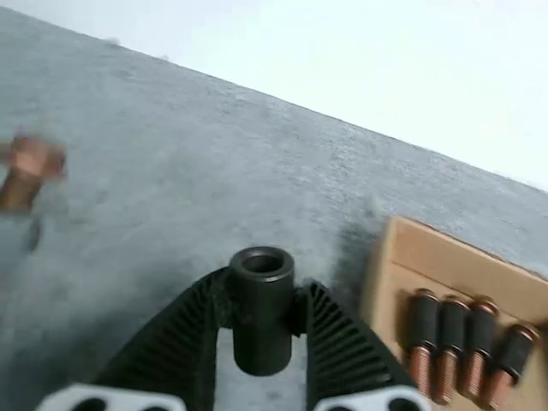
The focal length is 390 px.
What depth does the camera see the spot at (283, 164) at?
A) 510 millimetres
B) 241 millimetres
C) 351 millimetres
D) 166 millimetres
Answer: C) 351 millimetres
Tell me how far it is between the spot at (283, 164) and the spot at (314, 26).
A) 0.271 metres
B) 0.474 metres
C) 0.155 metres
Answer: C) 0.155 metres
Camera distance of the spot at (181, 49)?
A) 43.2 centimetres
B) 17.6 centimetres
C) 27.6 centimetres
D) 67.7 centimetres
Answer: A) 43.2 centimetres
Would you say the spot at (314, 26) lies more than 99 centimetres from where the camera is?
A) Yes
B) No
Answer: B) No
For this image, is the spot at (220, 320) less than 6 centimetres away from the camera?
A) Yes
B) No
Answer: B) No
